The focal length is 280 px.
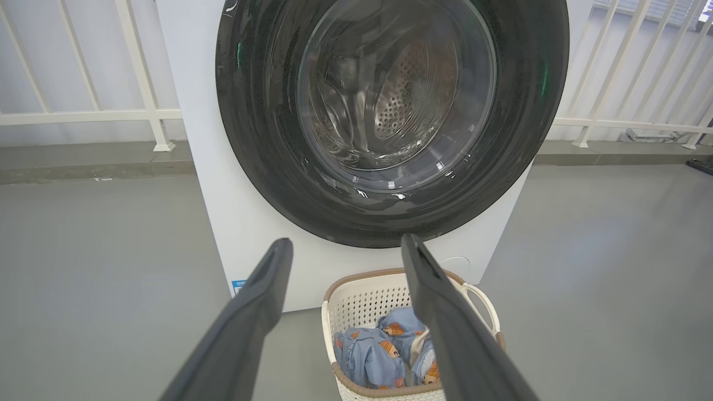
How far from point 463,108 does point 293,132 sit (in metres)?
0.279

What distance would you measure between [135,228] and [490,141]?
38.94 inches

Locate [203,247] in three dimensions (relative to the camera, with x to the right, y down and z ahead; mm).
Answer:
(-426, 134, 770)

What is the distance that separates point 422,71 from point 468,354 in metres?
0.432

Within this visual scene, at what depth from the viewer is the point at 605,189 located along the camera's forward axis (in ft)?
4.158

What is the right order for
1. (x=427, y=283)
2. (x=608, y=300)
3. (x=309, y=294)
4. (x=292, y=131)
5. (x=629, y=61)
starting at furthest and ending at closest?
(x=629, y=61) → (x=608, y=300) → (x=309, y=294) → (x=292, y=131) → (x=427, y=283)

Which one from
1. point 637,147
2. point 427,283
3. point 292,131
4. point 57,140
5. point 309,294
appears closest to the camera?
point 427,283

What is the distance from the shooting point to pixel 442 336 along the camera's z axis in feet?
0.236

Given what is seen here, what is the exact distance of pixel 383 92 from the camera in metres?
0.434

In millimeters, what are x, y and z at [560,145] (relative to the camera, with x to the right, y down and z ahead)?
(1197, -321, 1580)

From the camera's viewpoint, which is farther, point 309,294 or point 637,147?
point 637,147

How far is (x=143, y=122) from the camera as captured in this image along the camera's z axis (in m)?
1.140

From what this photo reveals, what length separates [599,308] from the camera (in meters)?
0.668

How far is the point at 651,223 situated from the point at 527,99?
112.8cm

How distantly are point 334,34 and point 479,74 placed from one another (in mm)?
222

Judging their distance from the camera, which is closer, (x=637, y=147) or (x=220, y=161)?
(x=220, y=161)

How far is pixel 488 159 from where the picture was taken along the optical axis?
442 millimetres

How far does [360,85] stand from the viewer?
1.375 ft

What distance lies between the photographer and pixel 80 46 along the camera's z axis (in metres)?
0.918

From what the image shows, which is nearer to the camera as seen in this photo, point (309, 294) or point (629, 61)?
point (309, 294)

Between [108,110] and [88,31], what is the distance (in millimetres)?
286

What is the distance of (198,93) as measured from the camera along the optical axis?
0.341 metres

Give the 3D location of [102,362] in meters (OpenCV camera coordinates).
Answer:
(-0.471, 0.301, 0.489)
